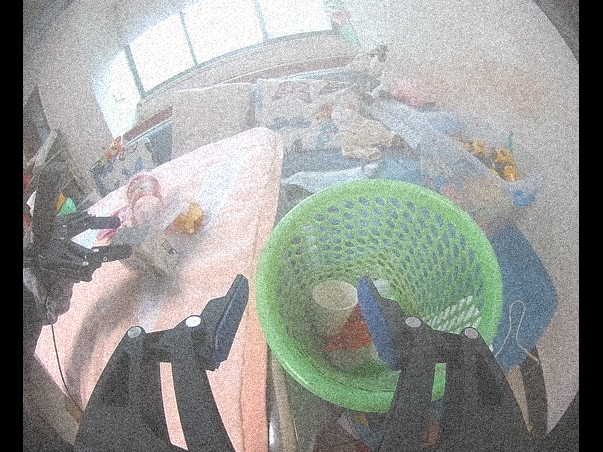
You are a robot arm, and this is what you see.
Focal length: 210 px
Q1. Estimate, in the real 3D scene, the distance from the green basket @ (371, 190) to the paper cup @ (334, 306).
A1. My estimate is 18.6 cm.

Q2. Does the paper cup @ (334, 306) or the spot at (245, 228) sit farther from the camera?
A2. The paper cup @ (334, 306) is farther.

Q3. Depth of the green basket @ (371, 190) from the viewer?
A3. It's roughly 28.0 cm from the lens.

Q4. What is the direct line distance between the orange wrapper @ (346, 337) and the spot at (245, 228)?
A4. It's about 23.8 cm.

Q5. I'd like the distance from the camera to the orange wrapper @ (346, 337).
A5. Somewhere near 31.5 cm.

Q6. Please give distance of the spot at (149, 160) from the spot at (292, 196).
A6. Around 106.1 cm, point to point.

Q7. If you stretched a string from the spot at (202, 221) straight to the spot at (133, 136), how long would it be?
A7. Straight line: 175.7 cm.

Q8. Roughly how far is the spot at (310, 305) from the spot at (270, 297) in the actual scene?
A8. That's roughly 16.2 cm.

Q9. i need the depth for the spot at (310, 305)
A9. Maybe 33.2 cm.

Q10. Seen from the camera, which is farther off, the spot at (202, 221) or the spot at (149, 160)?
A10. It's the spot at (149, 160).

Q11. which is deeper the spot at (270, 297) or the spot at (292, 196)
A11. I'd go with the spot at (292, 196).

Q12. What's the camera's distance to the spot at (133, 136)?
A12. Roughly 126.9 cm.

